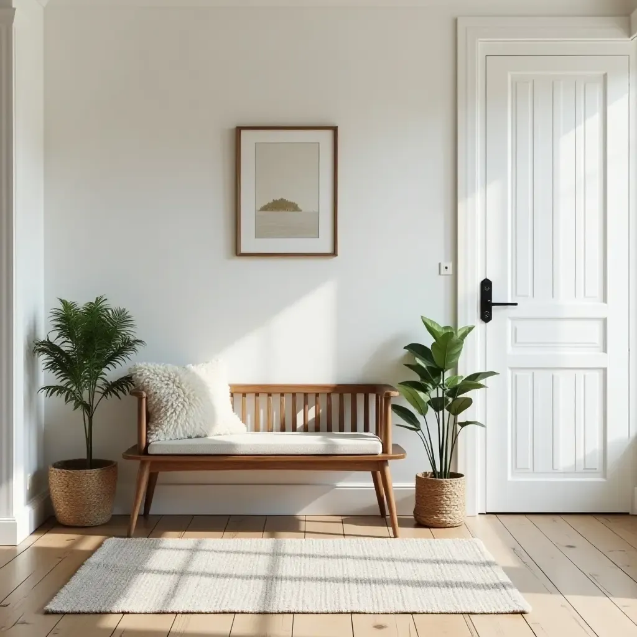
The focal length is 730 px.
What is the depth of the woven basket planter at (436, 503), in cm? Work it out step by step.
Opposite edges: (430, 471), (430, 527)
True size ≈ 27.0 cm
Size in the image = 527 - 471 = 56 px
Distance = focal length * true size / size in the image = 730 * 27.0 / 56 = 352.0 cm
